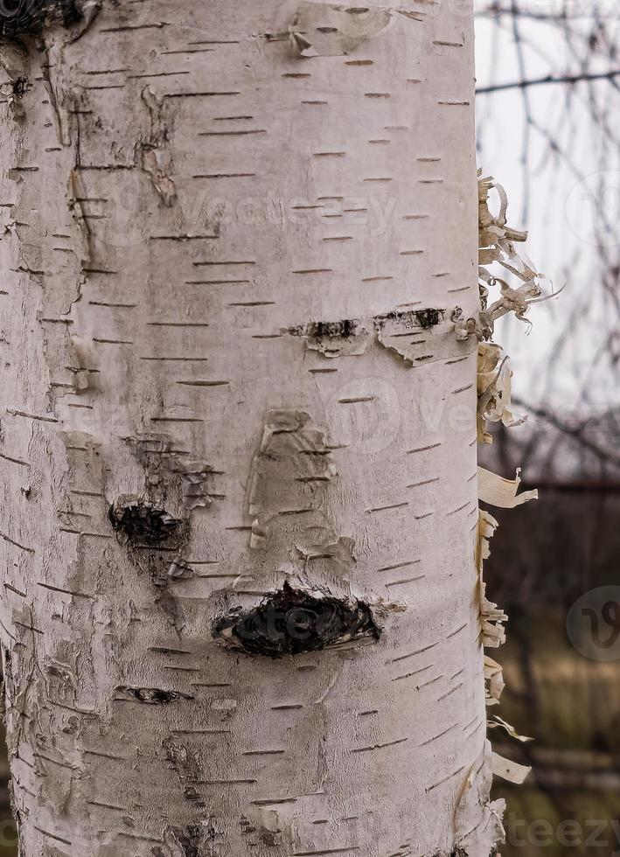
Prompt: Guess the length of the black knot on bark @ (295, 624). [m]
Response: close to 0.083 m

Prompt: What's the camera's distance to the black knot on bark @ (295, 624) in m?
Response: It's about 0.658 m away.

